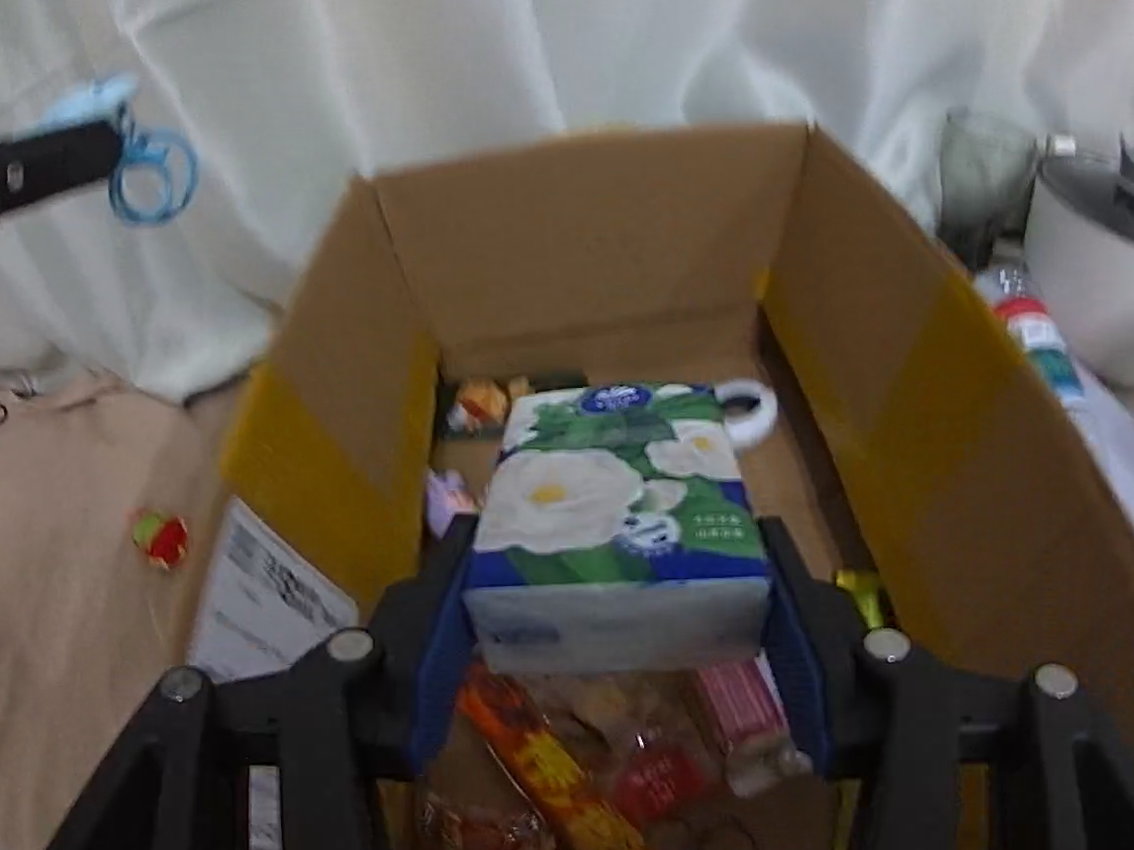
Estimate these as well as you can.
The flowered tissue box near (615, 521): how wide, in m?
0.05 m
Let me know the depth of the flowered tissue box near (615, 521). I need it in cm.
11 cm
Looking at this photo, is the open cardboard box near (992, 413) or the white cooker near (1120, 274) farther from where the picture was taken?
the white cooker
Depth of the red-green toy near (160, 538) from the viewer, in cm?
30 cm
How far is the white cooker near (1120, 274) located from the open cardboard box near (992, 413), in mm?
258 mm
